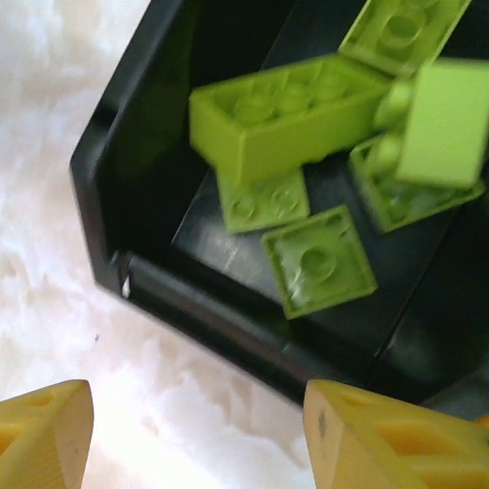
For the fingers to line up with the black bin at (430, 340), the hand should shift 7.4 cm to the right.
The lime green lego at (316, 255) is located 7.7 cm from the end effector's fingertips.
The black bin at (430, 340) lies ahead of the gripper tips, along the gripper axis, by 3.2 cm.
